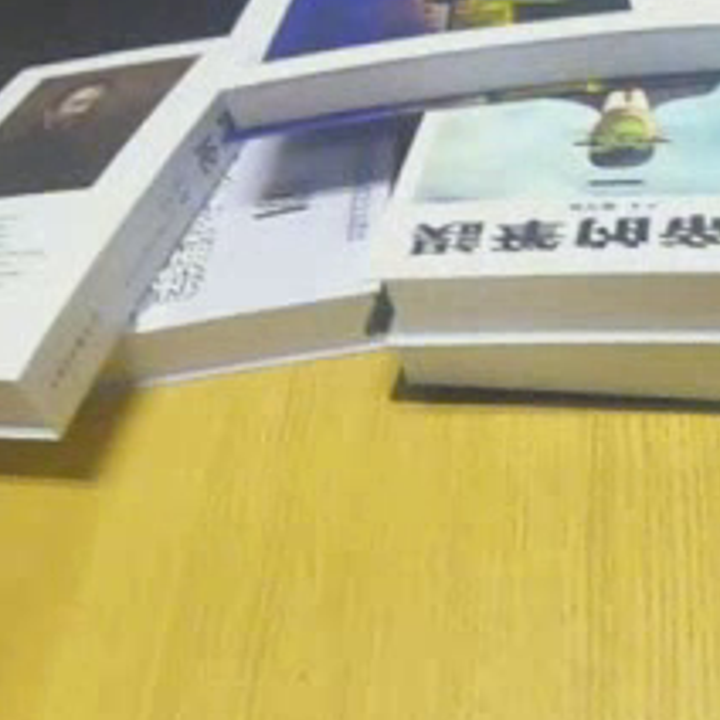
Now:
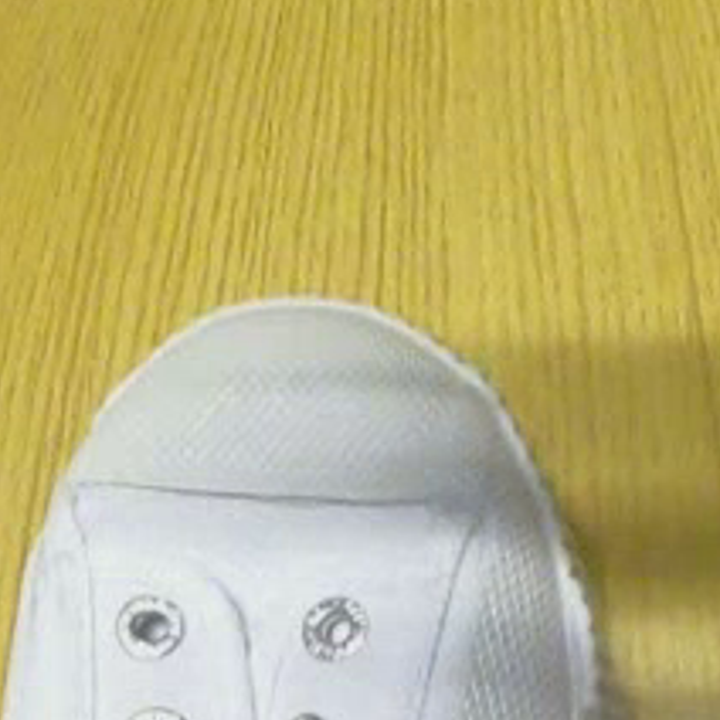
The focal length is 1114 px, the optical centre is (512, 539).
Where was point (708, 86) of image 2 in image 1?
out of view
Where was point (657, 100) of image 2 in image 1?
out of view
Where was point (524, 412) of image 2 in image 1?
out of view
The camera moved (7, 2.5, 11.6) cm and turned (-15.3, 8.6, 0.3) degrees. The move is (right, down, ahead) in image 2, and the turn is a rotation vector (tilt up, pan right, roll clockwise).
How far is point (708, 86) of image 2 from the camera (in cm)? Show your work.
In image 1: out of view, so can't triangulate
Estimated depth ≈ 23.2 cm
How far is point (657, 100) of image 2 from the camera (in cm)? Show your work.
In image 1: out of view, so can't triangulate
Estimated depth ≈ 23.1 cm
